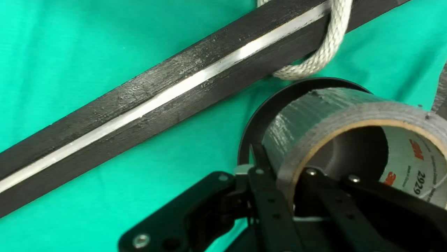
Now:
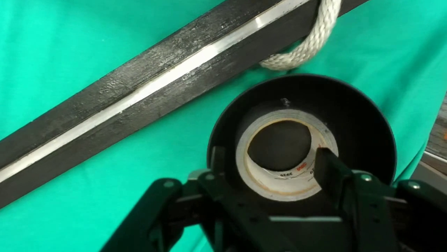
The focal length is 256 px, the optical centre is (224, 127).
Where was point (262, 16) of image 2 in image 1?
[276, 31]
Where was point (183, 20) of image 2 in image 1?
[202, 32]
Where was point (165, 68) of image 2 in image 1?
[185, 76]
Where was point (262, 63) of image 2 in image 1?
[274, 73]
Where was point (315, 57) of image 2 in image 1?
[324, 69]
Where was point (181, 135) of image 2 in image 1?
[196, 139]
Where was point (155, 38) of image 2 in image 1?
[174, 48]
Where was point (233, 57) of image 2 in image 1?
[249, 67]
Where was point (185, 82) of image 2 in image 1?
[204, 89]
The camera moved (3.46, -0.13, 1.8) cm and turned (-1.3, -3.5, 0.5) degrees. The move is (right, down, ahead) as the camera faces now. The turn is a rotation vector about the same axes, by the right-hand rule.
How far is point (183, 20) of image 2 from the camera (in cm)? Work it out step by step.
In image 1: (202, 32)
Lens distortion: small
With the camera's turn undone = (202, 32) rotated by (1.3, 3.5, -0.5) degrees = (217, 26)
Parallax in x = 217 - 183 = 34 px
Pixels from centre = 217 - 224 = -7 px
Depth = (focal length * move right - pixels from centre * move ahead) / parallax = (256 * 3.46 - (-7) * 1.8) / 34 = (885.76 - (-12.6)) / 34 = 898.36 / 34 = 26.4 cm
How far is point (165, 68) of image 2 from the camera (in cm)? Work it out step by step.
In image 1: (185, 76)
Lens distortion: small
With the camera's turn undone = (185, 76) rotated by (1.3, 3.5, -0.5) degrees = (200, 71)
Parallax in x = 200 - 165 = 35 px
Pixels from centre = 200 - 224 = -24 px
Depth = (focal length * move right - pixels from centre * move ahead) / parallax = (256 * 3.46 - (-24) * 1.8) / 35 = (885.76 - (-43.2)) / 35 = 928.96 / 35 = 26.5 cm
